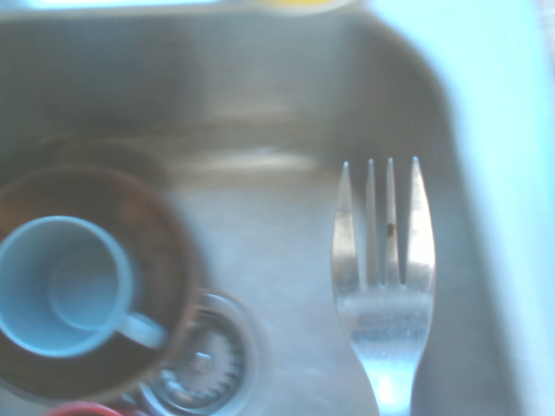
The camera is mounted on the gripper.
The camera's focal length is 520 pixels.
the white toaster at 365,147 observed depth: can't see any white toaster
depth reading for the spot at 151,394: 17.4 in
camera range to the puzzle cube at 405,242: not in the image
